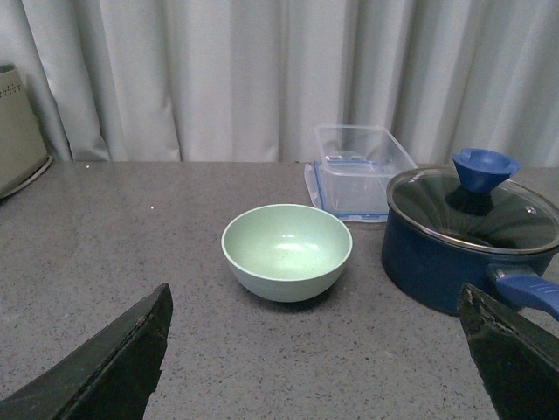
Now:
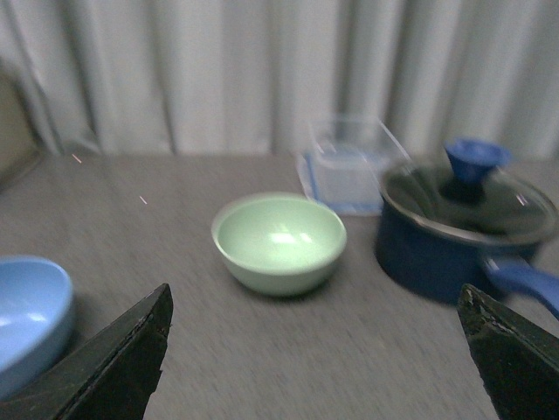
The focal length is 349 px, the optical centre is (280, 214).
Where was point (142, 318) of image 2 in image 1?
on the gripper
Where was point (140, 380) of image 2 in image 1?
on the gripper
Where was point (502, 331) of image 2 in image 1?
on the gripper
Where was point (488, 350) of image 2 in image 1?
on the gripper
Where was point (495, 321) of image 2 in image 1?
on the gripper
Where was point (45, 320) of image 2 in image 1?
hidden
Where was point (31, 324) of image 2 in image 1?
hidden
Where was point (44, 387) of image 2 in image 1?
on the gripper
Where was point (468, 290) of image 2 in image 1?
on the gripper
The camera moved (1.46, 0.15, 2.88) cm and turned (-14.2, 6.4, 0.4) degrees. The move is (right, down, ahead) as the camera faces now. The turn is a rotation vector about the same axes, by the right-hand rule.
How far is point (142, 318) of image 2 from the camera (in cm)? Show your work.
Match in image 1: it moves with the camera, so can't triangulate
Depth ≈ 8.2 cm
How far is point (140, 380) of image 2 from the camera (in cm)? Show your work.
Match in image 1: it moves with the camera, so can't triangulate
Depth ≈ 8.2 cm
